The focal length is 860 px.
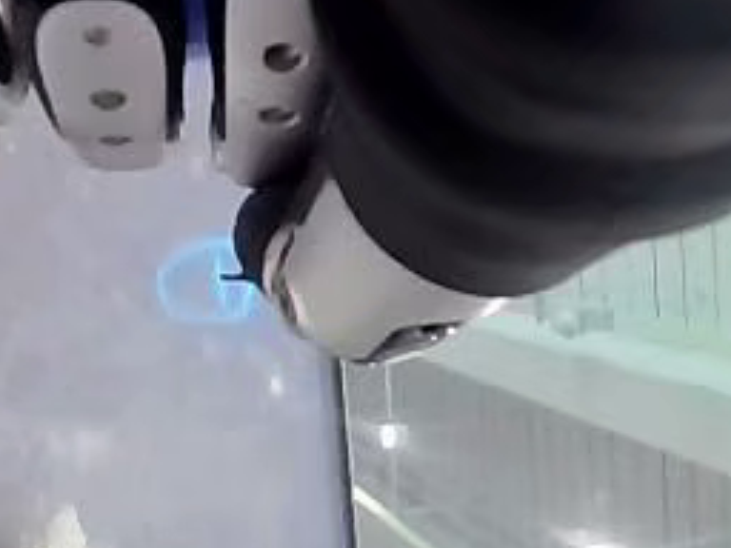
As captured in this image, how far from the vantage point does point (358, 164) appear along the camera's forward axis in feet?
0.305

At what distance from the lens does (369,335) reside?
0.123 m

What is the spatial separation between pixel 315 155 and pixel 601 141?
40 millimetres

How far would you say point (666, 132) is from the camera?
0.247 ft

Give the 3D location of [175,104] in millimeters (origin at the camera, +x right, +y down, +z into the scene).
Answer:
(-25, -22, 111)

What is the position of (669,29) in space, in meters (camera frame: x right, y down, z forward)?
(0.022, -0.018, 0.066)

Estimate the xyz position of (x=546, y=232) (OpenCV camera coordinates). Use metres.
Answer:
(0.017, -0.004, 0.086)

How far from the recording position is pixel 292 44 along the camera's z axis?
93 millimetres

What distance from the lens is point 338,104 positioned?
0.295 ft

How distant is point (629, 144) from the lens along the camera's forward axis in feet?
0.250

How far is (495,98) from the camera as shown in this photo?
7.4 centimetres

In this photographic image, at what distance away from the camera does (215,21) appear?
91 mm

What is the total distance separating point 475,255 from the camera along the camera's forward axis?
94mm
